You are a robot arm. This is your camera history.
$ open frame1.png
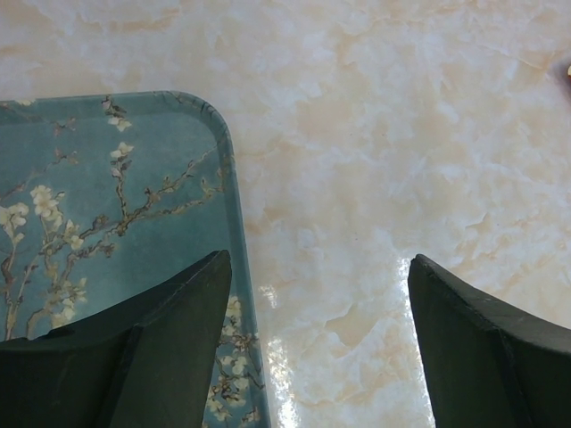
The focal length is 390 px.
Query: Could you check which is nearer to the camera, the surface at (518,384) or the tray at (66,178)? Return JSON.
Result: {"estimate": "surface at (518,384)"}
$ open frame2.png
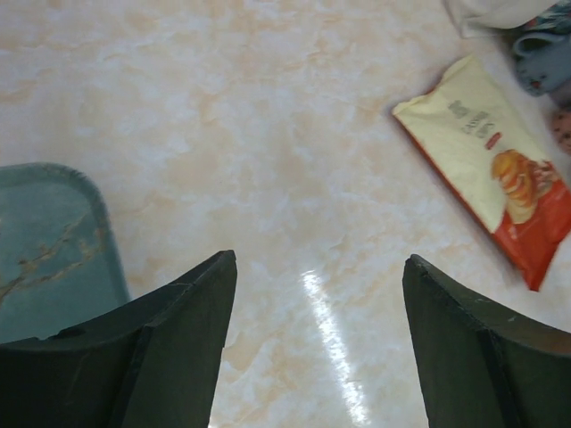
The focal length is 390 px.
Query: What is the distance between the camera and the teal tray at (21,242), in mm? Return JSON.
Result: {"estimate_mm": 316}
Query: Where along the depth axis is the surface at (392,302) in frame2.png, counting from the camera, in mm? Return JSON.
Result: {"estimate_mm": 412}
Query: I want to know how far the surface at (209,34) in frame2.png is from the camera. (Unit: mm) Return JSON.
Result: {"estimate_mm": 423}
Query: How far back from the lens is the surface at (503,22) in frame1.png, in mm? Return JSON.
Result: {"estimate_mm": 369}
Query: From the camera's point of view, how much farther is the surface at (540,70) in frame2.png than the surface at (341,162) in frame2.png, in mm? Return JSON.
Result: {"estimate_mm": 115}
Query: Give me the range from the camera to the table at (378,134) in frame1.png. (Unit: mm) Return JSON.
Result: {"estimate_mm": 334}
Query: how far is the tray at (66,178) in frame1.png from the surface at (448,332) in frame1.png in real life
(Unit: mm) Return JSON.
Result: {"estimate_mm": 288}
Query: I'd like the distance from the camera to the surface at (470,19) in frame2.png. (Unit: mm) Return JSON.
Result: {"estimate_mm": 547}
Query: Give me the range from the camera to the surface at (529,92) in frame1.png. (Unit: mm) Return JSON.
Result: {"estimate_mm": 359}
